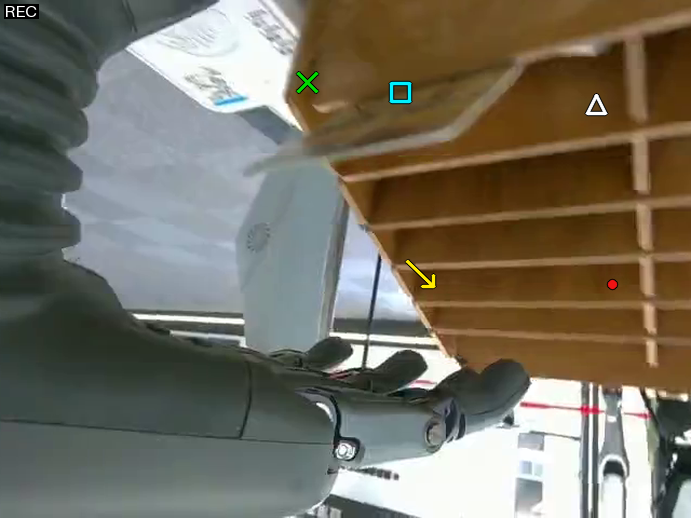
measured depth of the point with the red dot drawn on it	175 mm
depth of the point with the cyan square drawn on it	138 mm
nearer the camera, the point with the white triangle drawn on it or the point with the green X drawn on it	The point with the white triangle drawn on it
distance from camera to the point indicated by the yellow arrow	219 mm
